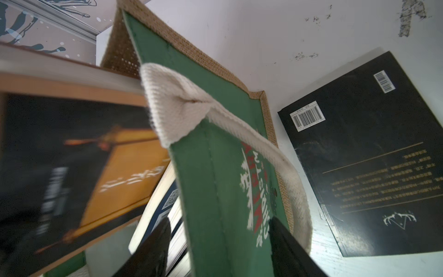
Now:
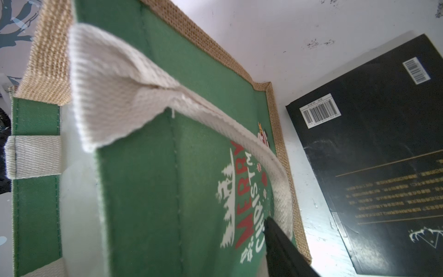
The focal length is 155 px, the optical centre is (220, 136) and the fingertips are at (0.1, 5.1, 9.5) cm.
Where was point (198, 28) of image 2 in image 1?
[204, 54]
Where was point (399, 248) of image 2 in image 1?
[376, 231]
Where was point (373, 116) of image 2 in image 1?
[351, 120]
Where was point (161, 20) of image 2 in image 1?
[179, 52]
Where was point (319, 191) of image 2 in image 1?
[309, 186]
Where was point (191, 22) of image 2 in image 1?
[198, 50]
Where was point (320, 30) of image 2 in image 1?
[306, 43]
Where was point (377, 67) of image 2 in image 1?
[353, 78]
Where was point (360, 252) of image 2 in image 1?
[345, 237]
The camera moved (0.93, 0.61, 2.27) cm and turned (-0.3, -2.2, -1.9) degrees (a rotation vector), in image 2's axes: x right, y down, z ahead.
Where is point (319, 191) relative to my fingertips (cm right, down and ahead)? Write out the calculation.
In image 1: (309, 186)
Lens distortion: small
With the camera's turn undone = (309, 186) rotated by (0.3, 2.2, 1.9) degrees = (315, 189)
Shift in x = 315 − 319 = -4 px, too small to triangulate
Depth ≈ 21.4 cm
Right of the camera ≈ 13.8 cm
Down from the camera ≈ 7.0 cm
From the fingertips = (right, down, depth) − fingertips = (13.8, 7.0, 21.4) − (0.1, 5.1, 9.5) = (13.7, 1.9, 11.9) cm
Between the fingers? no
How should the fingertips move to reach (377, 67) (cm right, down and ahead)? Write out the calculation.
In image 1: (353, 78)
Lens distortion: small
With the camera's turn undone = (353, 78) rotated by (0.3, 2.2, 1.9) degrees = (366, 80)
Shift in y = 80 − 67 = 13 px
Pixels from centre = 80 − 136 = -56 px
Depth = (focal length × move down − pixels from centre × move ahead) ÷ shift = (155 × 0.61 − (-56) × 2.27) ÷ 13 = (94.55 − (-127.12)) ÷ 13 = 221.67 ÷ 13 = 17.1 cm
Right of the camera ≈ 17.4 cm
Down from the camera ≈ -7.2 cm
From the fingertips = (right, down, depth) − fingertips = (17.4, -7.2, 17.1) − (0.1, 5.1, 9.5) = (17.3, -12.3, 7.6) cm
Between the fingers? no
